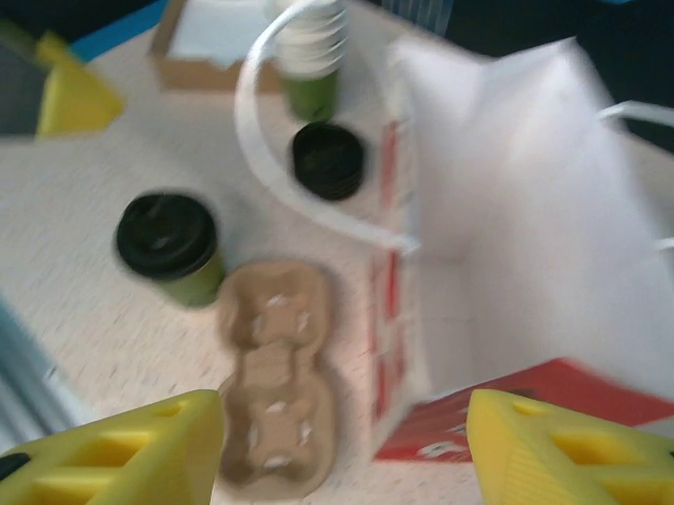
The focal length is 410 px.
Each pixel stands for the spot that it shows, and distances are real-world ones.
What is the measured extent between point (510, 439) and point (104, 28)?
0.853 metres

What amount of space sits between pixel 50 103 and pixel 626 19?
0.609 meters

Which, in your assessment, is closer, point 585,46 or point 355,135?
point 355,135

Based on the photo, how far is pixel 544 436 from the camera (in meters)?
0.068

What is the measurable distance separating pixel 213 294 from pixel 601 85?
57.5cm

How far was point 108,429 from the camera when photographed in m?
0.072

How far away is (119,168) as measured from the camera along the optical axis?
1.728 ft

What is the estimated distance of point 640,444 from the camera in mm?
65

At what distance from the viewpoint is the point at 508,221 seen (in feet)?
1.073

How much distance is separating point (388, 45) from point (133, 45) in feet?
1.339

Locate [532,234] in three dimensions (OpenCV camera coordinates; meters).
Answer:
(0.135, -0.016, 0.286)

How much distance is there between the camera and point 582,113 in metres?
0.229

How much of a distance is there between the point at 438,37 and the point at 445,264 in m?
0.429

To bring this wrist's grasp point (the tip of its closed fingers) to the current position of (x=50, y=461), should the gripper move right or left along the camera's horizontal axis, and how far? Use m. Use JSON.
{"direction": "left", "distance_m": 0.046}

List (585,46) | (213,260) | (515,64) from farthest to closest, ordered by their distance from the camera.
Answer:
(585,46)
(213,260)
(515,64)

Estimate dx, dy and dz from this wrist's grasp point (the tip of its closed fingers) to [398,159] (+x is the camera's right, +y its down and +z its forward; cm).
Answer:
(2.9, -8.4, 11.5)

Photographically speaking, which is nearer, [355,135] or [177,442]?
[177,442]

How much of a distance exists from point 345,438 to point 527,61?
32.7cm

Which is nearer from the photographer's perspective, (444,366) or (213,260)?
(213,260)

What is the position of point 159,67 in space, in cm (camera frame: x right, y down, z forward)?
(-24.9, -26.3, 56.9)

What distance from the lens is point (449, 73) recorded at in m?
0.239

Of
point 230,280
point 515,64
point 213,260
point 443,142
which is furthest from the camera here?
point 230,280

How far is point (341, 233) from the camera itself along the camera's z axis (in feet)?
1.583

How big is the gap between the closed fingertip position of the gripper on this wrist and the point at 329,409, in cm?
26.9

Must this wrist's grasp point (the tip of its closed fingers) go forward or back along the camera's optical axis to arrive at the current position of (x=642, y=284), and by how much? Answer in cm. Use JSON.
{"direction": "forward", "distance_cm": 9.0}

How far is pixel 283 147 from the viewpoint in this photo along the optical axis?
548mm

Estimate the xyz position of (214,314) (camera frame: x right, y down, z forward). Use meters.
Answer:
(-0.130, 0.060, 0.431)
